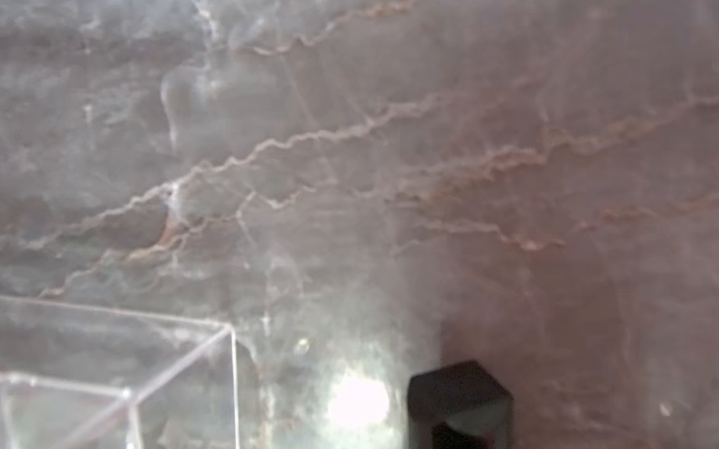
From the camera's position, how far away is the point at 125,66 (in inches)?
4.02

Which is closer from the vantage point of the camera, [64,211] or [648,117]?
[648,117]

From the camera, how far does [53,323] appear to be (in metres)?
0.12

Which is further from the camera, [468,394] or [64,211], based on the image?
[64,211]

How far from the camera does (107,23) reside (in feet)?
0.33

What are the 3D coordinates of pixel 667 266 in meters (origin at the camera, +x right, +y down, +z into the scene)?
(0.060, 0.008, 0.075)

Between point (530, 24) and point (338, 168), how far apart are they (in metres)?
0.04

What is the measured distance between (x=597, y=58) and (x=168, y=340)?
108 mm

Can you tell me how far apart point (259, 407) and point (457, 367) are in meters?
0.05

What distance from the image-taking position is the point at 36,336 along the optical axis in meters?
0.12

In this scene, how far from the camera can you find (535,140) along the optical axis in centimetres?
7.9

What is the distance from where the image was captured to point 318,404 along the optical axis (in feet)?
0.34

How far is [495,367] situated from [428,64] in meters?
0.06

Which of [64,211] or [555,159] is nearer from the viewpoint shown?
[555,159]

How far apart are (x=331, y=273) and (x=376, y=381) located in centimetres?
2.5

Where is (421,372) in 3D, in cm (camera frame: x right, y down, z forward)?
(1.4, 3.0, 9.5)

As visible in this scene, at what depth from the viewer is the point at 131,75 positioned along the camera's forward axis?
0.10 m

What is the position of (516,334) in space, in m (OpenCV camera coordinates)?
(0.033, 0.022, 0.087)

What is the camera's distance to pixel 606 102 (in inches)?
2.90

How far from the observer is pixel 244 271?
0.10 metres

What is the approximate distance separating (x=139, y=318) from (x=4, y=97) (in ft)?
0.17
